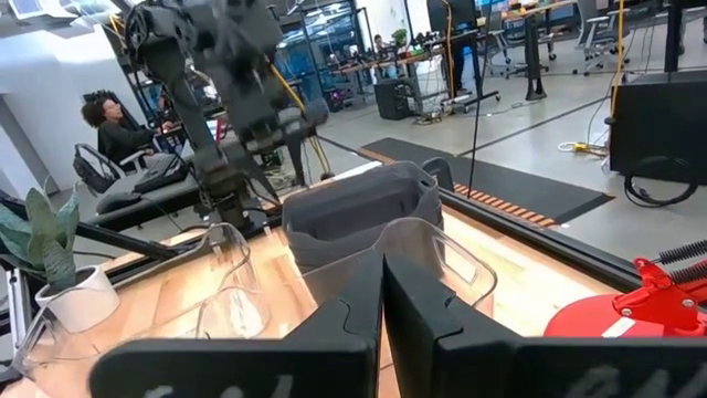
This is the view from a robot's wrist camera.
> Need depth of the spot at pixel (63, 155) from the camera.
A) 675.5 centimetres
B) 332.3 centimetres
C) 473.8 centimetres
C)
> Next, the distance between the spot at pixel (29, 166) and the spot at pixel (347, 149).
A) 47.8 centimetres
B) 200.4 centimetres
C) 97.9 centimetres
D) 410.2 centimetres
D)
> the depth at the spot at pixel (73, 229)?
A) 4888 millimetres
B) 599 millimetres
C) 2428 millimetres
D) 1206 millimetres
B)
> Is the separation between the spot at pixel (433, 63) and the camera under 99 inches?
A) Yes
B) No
B)
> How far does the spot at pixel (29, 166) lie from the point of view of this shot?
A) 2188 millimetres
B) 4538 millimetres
B)
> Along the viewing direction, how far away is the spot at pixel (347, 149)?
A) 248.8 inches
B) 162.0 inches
B)
